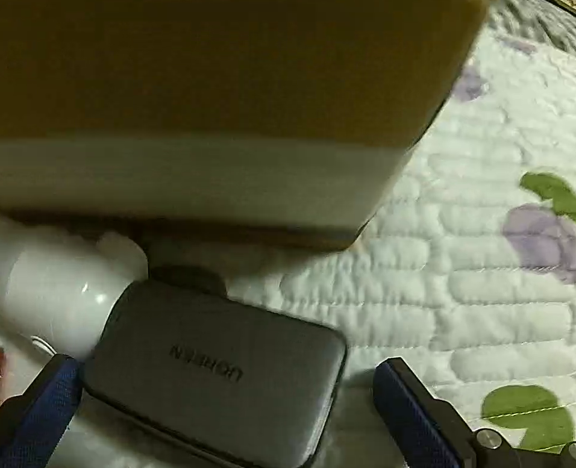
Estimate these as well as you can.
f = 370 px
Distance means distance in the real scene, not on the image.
(1) How far off is the spot at 358,236 from the spot at 546,222?
Solution: The 3D distance between the spot at 546,222 and the spot at 358,236 comes to 9.7 cm.
(2) How far off is the spot at 358,236 from whoever took this picture?
Solution: The photo places the spot at 358,236 at a depth of 13.6 cm.
(3) Distance from camera to the spot at 140,335: does it exceed 4 cm? Answer yes or no.
Solution: yes
(4) Give me the range from the camera to the spot at 541,245.
Solution: From the viewpoint of this photo, the spot at 541,245 is 13.7 cm away.
(5) Which lies at the greater depth: the spot at 187,300 or the spot at 546,222?
Solution: Of the spot at 187,300 and the spot at 546,222, the more distant from the viewpoint is the spot at 546,222.
(6) Under 5 cm from the camera, the spot at 142,254? Answer yes or no.
Solution: no
(7) depth from camera for the spot at 93,209
Solution: The distance between the lens and the spot at 93,209 is 11.1 cm.
(8) how far is the spot at 142,254 from the spot at 187,300 in real life
Solution: The spot at 187,300 and the spot at 142,254 are 3.1 cm apart.
